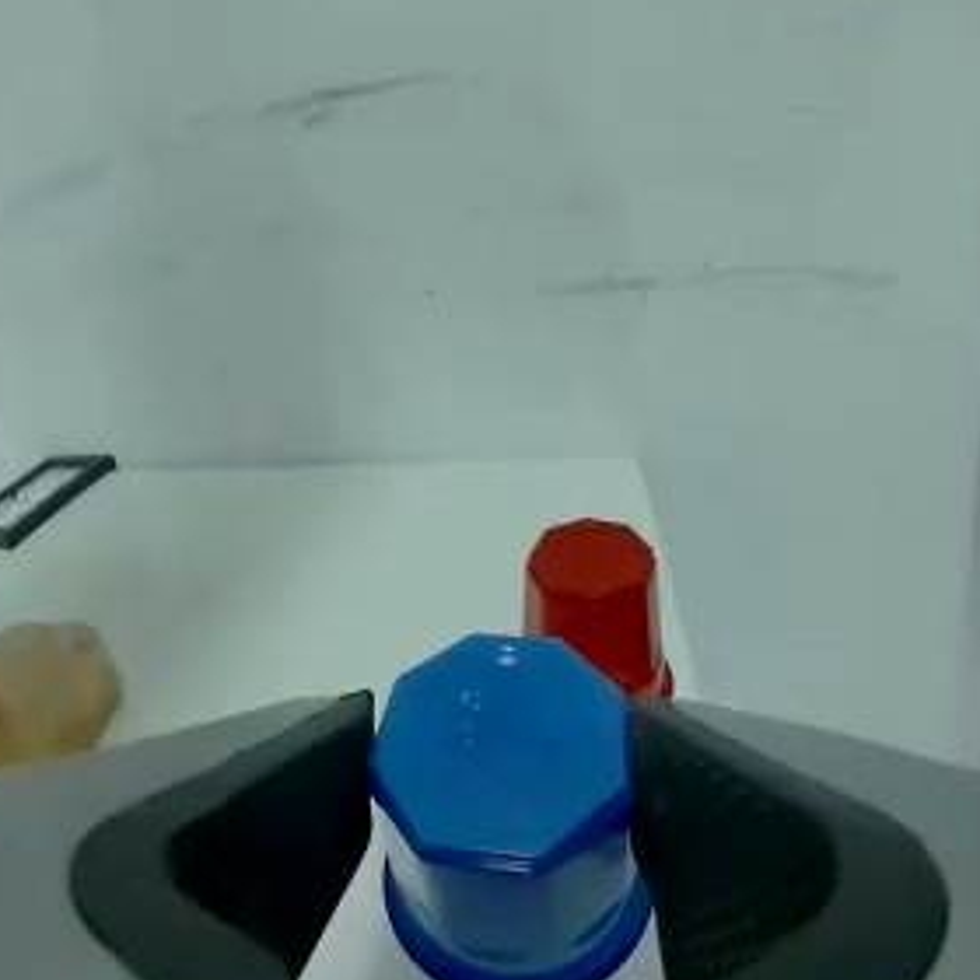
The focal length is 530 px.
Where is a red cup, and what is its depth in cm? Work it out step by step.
Pixel: (593, 600)
Endpoints: (526, 609), (659, 609)
Span in pixels = 659 - 526 = 133 px
True span ≈ 4.9 cm
Depth = focal length × true span / span in pixels = 530 × 4.9 / 133 = 19.5 cm
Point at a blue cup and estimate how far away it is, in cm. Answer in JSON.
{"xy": [509, 817], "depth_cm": 7.3}
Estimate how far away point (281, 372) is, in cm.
42.3
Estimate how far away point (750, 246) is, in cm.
33.9
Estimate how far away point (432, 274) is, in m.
0.374
